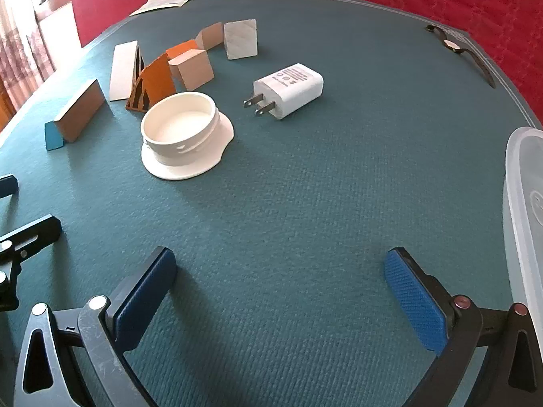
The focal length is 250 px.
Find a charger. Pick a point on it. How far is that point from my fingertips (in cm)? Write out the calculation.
Where the fingertips would meet: at (280, 244), depth ≈ 12.9 cm
Charger: at (286, 90), depth ≈ 15.6 cm
Ahead = object depth - fingertip depth = 15.6 - 12.9 = 2.7 cm
Right of the fingertips ≈ 0.4 cm
Down from the fingertips ≈ -9.3 cm
Distance = sqrt(ahead^2 + right^2 + down^2) = sqrt(2.7^2 + 0.4^2 + (-9.3)^2) = 9.7 cm
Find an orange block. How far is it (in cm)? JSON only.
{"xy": [154, 85], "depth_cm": 16.3}
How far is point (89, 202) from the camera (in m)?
0.13
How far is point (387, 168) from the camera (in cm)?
14.4
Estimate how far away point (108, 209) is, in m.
0.13
